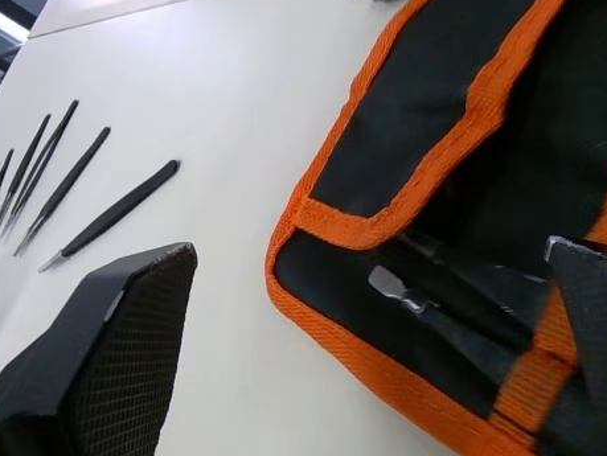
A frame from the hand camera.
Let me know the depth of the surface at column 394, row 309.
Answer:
146 millimeters.
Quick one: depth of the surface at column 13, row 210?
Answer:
418 millimeters.
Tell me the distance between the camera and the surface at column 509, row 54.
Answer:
144 millimeters.
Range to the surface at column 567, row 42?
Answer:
141 millimeters.
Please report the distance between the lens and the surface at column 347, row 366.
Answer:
150 millimeters.
